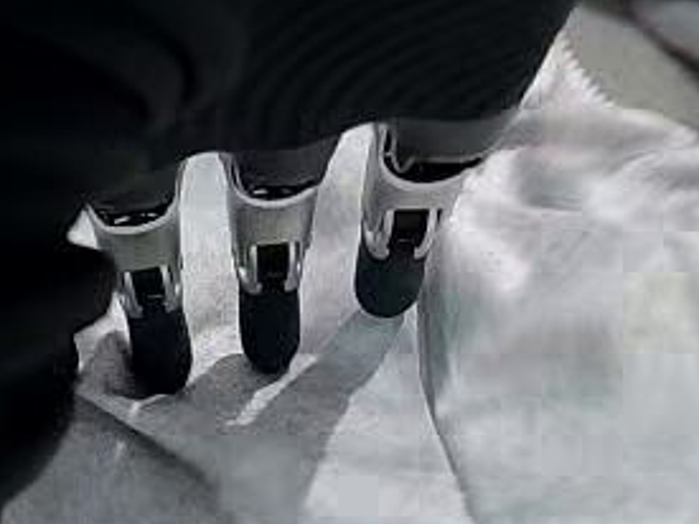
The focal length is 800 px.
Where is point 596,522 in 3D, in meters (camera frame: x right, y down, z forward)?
(0.050, 0.053, 0.170)

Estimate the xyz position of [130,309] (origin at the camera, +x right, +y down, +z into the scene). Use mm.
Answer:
(-45, 9, 163)

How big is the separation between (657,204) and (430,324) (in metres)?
0.074

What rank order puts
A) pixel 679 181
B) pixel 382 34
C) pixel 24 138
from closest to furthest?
pixel 24 138, pixel 382 34, pixel 679 181

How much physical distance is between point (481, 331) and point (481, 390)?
1.5cm

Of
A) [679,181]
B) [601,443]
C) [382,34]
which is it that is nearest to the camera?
[382,34]

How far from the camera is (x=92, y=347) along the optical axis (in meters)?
0.177

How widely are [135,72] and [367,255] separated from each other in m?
0.124

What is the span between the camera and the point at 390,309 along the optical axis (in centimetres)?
19.4

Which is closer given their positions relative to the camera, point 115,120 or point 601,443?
point 115,120

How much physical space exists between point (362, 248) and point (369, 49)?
9.3cm

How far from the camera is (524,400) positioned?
0.623ft

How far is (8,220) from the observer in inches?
2.17

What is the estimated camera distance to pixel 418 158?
14.8 cm

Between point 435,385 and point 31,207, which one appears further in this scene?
point 435,385

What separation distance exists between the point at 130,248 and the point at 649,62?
23.4 cm

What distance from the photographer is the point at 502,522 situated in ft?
0.552

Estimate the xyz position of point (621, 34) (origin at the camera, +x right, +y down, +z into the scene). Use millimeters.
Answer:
(93, -77, 337)

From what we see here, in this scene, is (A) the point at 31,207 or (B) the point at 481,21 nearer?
(A) the point at 31,207

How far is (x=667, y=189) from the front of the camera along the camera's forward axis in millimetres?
246

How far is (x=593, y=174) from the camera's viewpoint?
24.4 centimetres

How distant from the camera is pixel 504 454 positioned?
181 millimetres

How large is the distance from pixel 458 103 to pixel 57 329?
69mm
